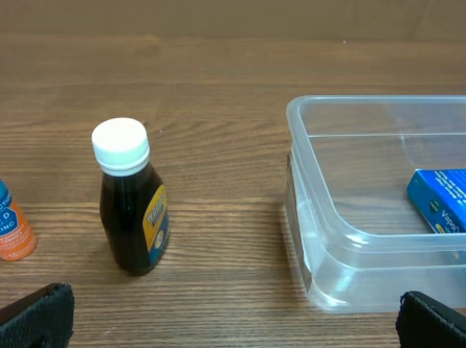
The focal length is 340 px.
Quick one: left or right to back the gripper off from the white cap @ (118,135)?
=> Right
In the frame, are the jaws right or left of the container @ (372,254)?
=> Left
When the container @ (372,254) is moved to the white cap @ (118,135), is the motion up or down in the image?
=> Up
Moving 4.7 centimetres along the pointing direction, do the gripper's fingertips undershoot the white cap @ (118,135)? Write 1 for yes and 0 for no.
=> 1
